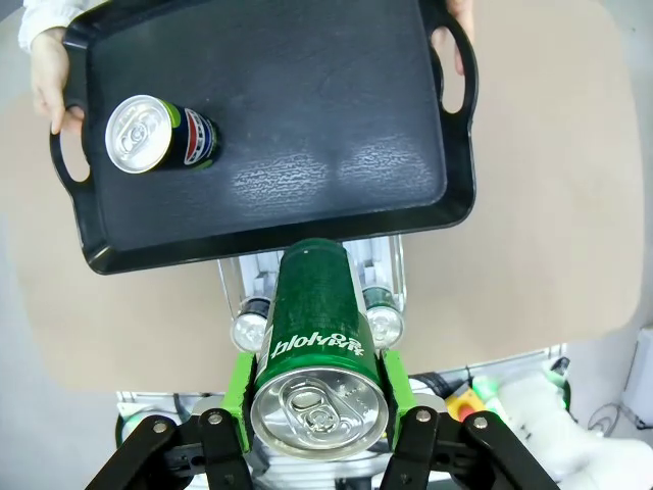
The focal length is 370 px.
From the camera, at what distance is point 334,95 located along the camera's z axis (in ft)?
1.030

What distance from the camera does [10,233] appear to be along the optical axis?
53.7cm

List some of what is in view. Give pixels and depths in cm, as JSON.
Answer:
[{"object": "tray", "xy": [306, 133], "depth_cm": 32.3}, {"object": "green can", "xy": [319, 347], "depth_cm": 11.9}]

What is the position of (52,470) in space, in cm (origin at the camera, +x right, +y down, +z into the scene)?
(-201.2, 158.0, 184.1)

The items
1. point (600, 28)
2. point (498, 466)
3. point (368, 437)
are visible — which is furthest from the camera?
point (600, 28)

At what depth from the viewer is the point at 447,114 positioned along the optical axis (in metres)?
0.310

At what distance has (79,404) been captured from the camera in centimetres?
167.5

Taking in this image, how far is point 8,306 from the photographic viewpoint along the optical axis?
1577mm

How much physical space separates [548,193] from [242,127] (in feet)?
1.467

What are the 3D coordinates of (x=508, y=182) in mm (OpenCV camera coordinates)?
(264, -105, 491)

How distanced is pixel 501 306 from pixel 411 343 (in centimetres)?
15.2

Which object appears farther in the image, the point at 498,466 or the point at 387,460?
the point at 387,460

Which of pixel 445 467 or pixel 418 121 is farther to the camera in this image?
pixel 418 121

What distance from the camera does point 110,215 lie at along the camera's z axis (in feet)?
1.140

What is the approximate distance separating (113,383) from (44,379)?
68.51 inches

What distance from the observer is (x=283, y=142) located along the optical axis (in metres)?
0.326

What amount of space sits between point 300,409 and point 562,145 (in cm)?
56.2

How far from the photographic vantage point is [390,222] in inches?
13.00
